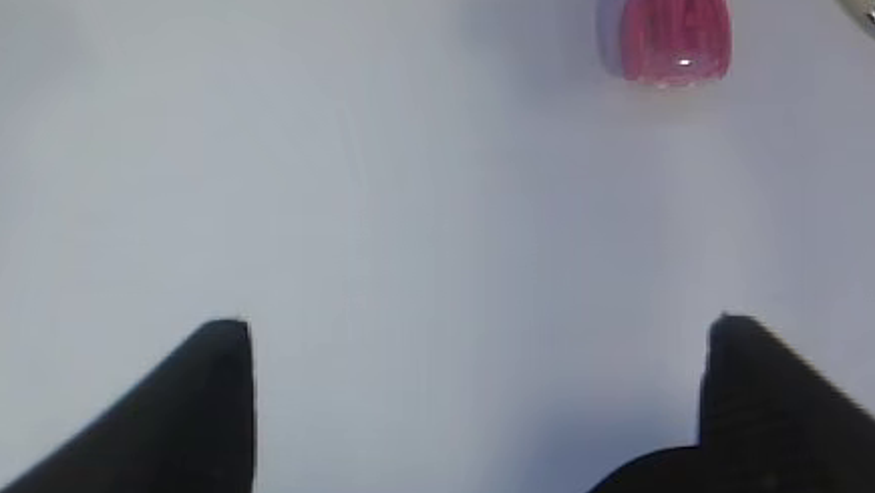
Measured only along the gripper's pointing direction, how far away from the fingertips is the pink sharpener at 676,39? 23.5 cm.
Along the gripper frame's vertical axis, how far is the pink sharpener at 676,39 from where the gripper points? Down by 2.3 cm.
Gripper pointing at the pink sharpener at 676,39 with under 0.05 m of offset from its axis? Nope.
